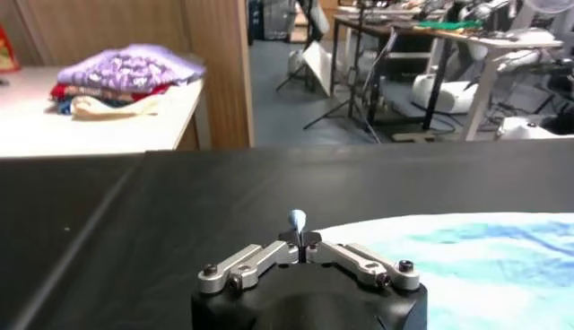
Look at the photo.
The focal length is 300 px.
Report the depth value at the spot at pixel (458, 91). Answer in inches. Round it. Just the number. 96
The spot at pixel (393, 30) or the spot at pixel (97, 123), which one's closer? spot at pixel (97, 123)
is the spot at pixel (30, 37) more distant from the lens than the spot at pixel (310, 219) yes
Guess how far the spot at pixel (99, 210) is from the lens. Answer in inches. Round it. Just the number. 14
